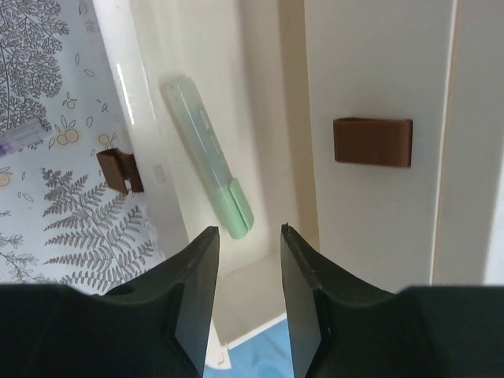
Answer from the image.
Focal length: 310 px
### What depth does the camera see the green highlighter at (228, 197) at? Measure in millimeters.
219

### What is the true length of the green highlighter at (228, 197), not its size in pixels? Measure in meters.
0.121

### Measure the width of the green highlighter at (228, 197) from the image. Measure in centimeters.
2.0

